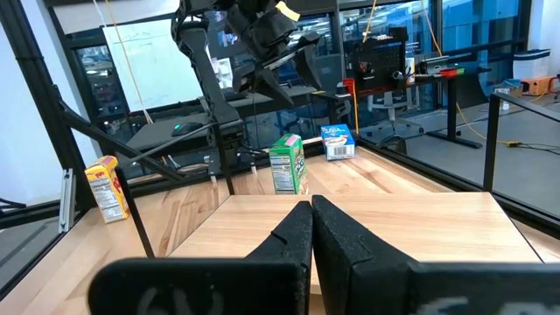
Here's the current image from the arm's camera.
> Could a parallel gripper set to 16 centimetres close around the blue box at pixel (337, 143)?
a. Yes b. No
a. Yes
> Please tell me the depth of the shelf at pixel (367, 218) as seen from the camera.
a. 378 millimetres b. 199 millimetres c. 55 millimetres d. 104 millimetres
a. 378 millimetres
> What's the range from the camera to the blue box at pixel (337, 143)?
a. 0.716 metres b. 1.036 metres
a. 0.716 metres
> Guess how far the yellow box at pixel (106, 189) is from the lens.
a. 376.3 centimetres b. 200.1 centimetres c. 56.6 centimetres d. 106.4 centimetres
c. 56.6 centimetres
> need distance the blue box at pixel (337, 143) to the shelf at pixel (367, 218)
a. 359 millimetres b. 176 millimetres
a. 359 millimetres
